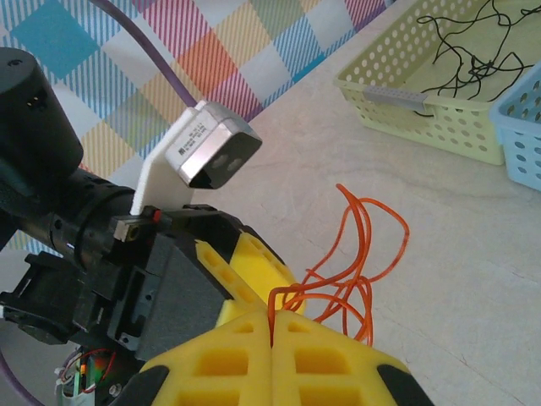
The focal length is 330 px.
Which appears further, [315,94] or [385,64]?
[315,94]

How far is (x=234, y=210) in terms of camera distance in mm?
496

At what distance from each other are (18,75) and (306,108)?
0.467 m

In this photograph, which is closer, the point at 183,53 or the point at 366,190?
the point at 366,190

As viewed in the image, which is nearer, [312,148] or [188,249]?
[188,249]

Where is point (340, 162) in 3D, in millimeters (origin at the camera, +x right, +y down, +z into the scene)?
(97, -55, 439)

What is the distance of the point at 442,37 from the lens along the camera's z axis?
0.466 meters

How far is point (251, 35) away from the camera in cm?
63.8

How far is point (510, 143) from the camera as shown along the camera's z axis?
0.261 meters

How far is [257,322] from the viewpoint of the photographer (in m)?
0.082

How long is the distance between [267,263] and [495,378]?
0.572 feet

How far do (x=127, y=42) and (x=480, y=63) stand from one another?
1.759ft

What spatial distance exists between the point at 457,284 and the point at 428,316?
3.7 centimetres

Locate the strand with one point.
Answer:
(359, 254)

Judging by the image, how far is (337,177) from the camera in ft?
1.398

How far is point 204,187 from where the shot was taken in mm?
187

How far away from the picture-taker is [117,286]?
15.8 cm

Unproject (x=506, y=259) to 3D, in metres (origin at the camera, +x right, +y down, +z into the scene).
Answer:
(0.192, 0.044, 0.263)
